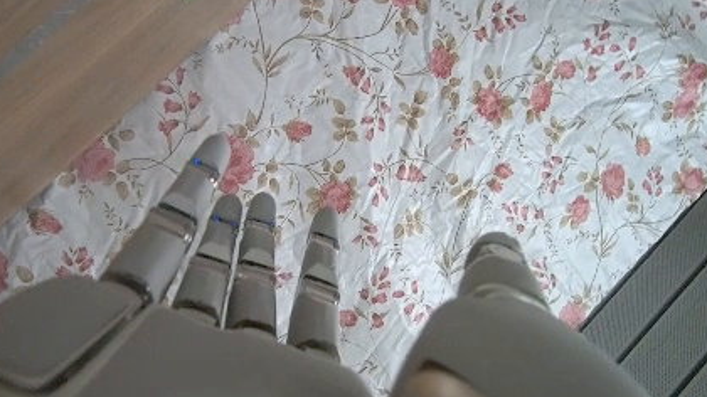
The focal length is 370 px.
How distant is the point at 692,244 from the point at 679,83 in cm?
104.7

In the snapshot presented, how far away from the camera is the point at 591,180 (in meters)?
0.821

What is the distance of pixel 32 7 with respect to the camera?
0.241 m

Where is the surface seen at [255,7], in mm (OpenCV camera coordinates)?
(-153, -264, 582)

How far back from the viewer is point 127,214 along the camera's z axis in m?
0.509

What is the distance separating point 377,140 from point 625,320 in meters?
1.396

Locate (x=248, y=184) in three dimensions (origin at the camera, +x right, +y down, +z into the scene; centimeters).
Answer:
(-16.8, -2.0, 57.6)

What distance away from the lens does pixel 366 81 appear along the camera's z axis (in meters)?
0.651

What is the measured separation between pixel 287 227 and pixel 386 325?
24.0 centimetres

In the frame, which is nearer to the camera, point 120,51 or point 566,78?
point 120,51

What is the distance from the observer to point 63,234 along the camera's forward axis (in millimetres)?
472

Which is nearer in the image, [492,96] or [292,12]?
[292,12]

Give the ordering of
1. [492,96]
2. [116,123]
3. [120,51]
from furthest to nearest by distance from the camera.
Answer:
1. [492,96]
2. [116,123]
3. [120,51]

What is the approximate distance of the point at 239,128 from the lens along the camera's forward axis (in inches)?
22.52

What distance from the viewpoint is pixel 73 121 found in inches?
15.51

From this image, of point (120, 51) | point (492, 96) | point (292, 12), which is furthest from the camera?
point (492, 96)

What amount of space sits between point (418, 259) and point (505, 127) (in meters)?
0.273

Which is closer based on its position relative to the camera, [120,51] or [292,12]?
[120,51]

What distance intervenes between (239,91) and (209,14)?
0.363 ft

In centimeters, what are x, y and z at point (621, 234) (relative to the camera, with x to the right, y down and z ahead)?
(52.6, 7.5, 85.0)

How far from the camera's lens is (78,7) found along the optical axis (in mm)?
278

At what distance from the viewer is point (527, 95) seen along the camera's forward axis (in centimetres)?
76.5

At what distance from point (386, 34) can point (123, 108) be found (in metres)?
0.424
